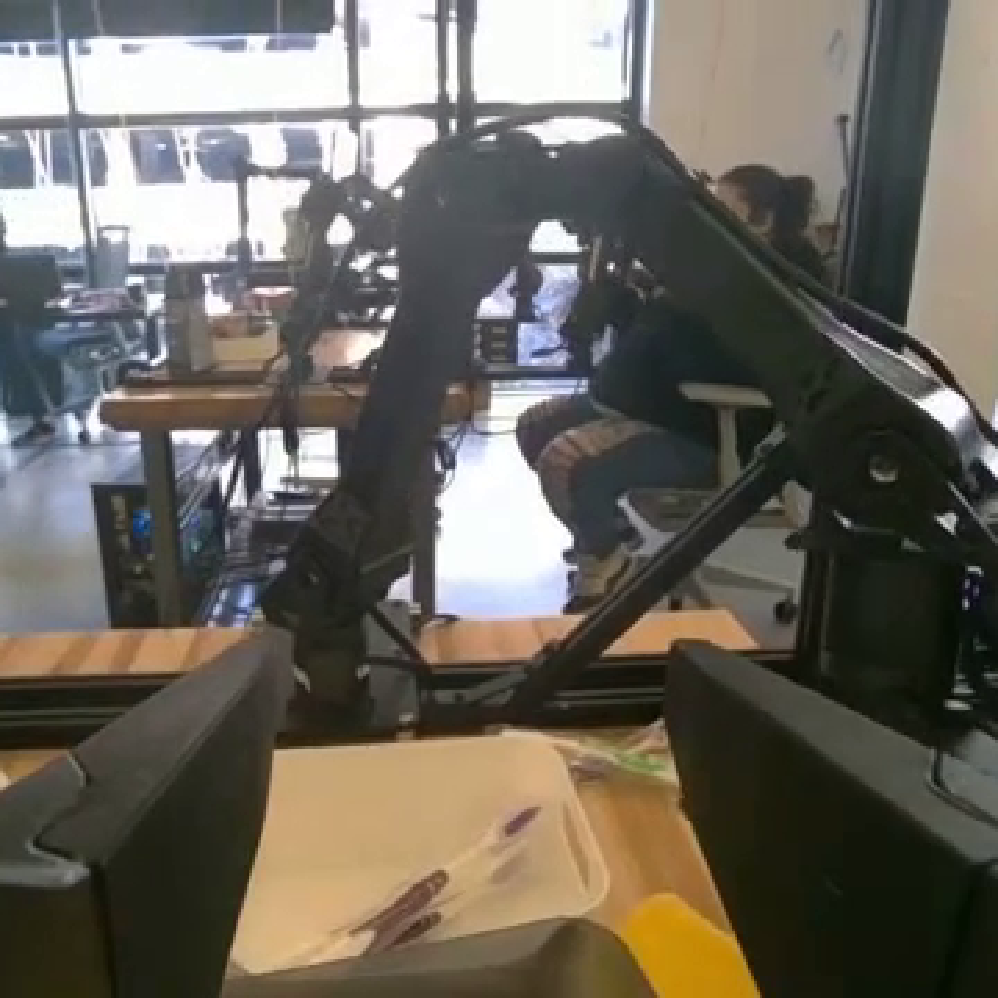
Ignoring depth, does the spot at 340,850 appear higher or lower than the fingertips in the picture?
lower

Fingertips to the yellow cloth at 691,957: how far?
41.4 cm

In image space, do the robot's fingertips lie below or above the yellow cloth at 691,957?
above

